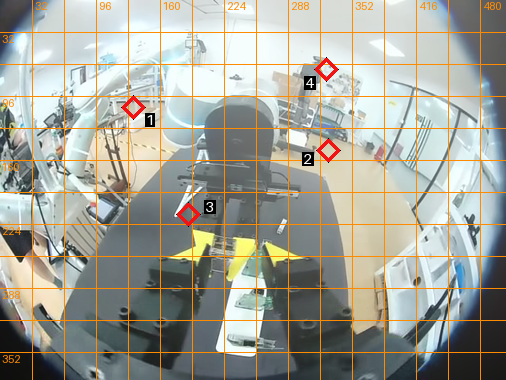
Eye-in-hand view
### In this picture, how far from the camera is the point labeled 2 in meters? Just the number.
3.0

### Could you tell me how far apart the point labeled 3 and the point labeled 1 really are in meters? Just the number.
4.7

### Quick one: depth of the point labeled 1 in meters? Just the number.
3.5

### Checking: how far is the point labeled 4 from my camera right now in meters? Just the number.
3.0

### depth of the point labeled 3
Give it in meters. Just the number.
0.5

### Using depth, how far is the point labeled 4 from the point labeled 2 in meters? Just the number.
2.2

